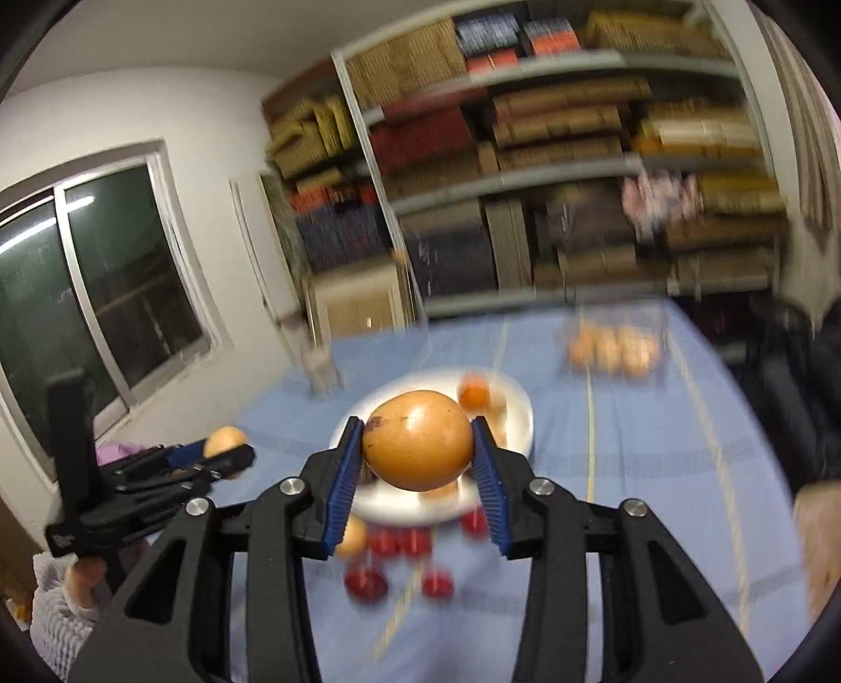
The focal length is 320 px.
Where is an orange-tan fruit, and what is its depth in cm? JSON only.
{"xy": [418, 447], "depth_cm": 10.2}
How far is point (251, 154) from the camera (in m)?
1.435
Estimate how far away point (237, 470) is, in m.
0.189
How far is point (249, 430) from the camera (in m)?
0.552
